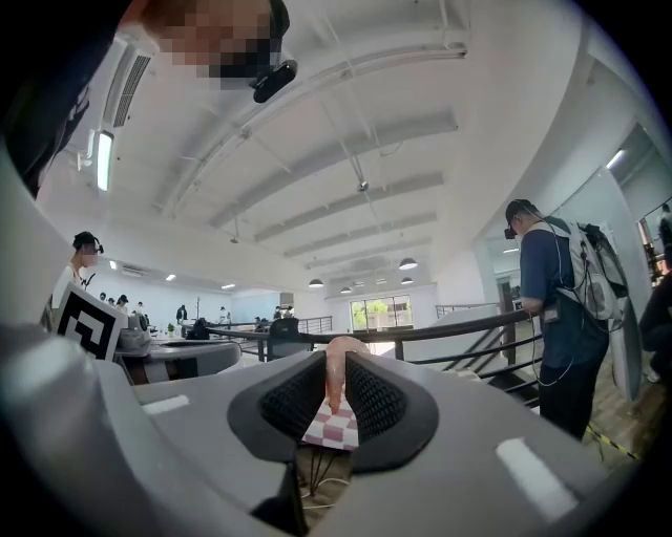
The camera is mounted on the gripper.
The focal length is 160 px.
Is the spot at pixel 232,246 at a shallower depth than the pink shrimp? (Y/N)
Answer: N
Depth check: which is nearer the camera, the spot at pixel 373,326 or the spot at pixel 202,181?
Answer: the spot at pixel 202,181
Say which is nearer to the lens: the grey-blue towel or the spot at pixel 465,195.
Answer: I can't see the grey-blue towel here.
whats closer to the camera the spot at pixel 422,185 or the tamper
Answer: I'd need a view that shows the tamper, and this one doesn't.
